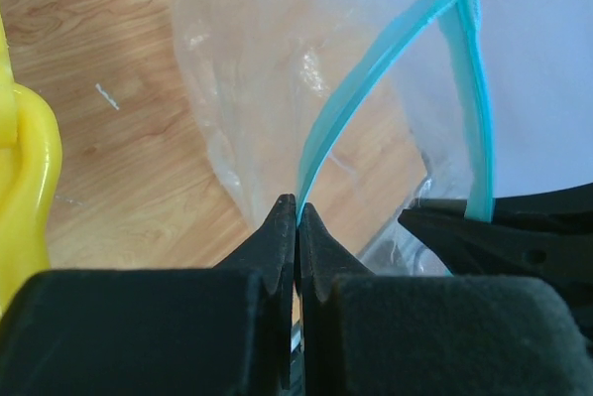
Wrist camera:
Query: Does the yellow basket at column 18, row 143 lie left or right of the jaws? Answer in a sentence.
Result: I'm going with left.
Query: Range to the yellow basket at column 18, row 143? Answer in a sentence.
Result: It's roughly 3.3 in from the lens.
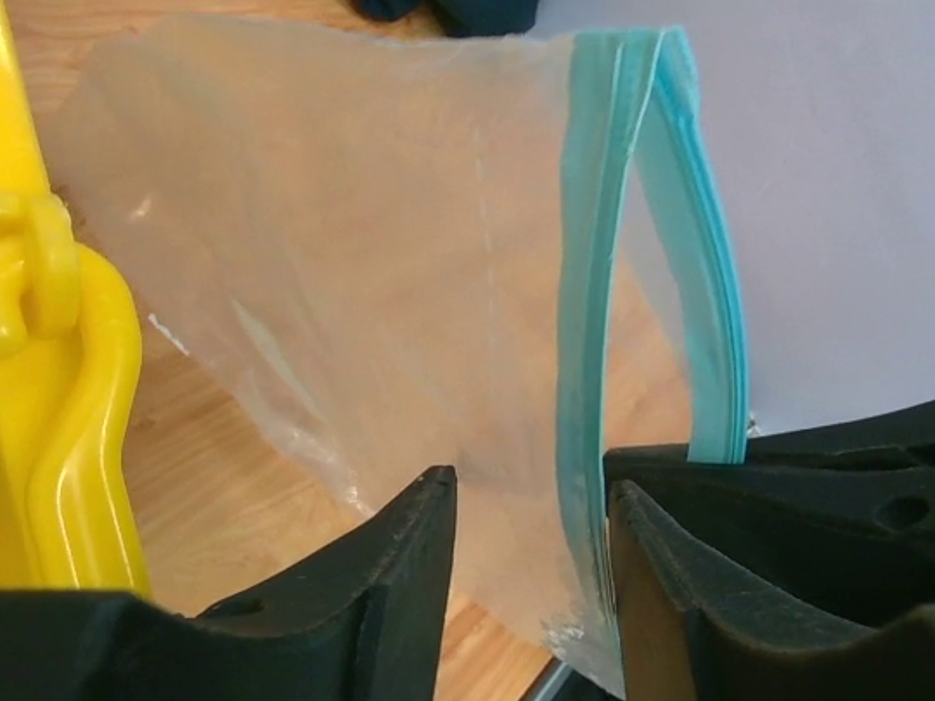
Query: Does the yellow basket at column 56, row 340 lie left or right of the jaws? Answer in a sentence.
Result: I'm going with left.
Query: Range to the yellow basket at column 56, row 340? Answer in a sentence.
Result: It's roughly 3.9 in from the lens.
